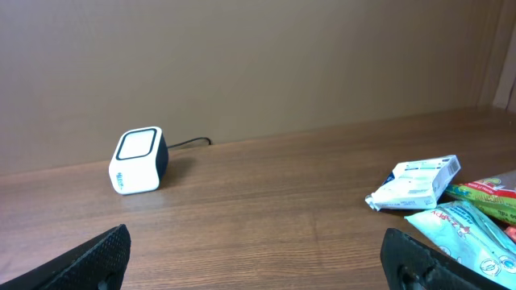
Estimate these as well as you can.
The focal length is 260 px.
| closer to fingertips, the packet near <489, 192> vs the crinkly teal plastic pouch | The crinkly teal plastic pouch |
